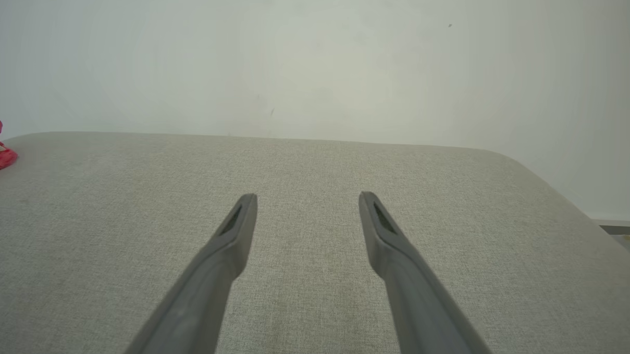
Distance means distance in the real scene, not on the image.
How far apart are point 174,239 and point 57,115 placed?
2.533 ft

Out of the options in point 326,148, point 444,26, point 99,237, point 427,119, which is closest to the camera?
point 99,237

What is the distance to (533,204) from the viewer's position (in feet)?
1.082

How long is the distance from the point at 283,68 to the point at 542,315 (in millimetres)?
621

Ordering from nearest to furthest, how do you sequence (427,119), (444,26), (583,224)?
(583,224) < (444,26) < (427,119)

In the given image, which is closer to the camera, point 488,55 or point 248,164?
point 248,164

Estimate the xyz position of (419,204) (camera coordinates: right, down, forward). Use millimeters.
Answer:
(129, 34, 312)

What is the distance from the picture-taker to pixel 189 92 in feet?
2.159

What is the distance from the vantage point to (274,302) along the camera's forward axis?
0.205 m

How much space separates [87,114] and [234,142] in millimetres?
539

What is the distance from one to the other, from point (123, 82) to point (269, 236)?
662mm

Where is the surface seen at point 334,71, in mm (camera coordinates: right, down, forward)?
(45, -248, 614)

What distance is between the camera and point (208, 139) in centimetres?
48.8

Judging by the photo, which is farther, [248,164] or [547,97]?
[547,97]

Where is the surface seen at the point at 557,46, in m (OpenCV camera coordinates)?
(0.539, -0.291, 0.555)

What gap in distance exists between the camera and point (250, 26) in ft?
1.911

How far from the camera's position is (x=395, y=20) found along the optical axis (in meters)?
0.561

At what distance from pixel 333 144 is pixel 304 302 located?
0.327m

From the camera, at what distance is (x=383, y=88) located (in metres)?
0.625

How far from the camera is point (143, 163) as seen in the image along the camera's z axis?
1.253 feet

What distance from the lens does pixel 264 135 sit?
69.9 cm

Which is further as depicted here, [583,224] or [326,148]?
[326,148]

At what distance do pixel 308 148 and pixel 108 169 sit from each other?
0.304m
